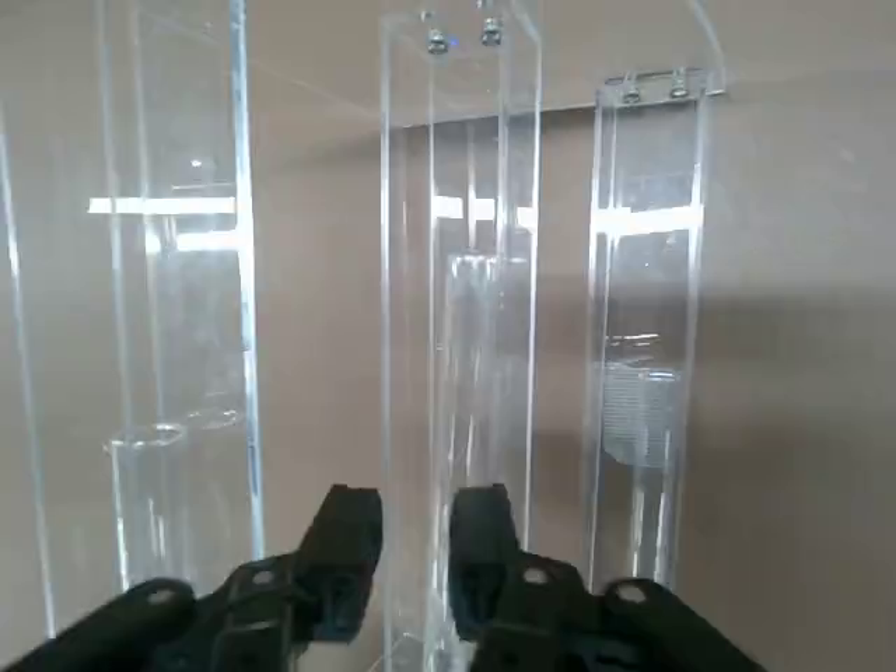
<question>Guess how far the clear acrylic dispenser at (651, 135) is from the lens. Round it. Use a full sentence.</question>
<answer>The clear acrylic dispenser at (651, 135) has a depth from the camera of 24cm.</answer>
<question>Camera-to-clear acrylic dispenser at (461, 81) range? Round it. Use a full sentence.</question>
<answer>From the viewpoint of this photo, the clear acrylic dispenser at (461, 81) is 27cm away.</answer>
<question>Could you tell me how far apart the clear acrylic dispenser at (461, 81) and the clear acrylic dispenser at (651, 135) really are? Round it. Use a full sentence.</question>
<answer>The distance of the clear acrylic dispenser at (461, 81) from the clear acrylic dispenser at (651, 135) is about 10cm.</answer>
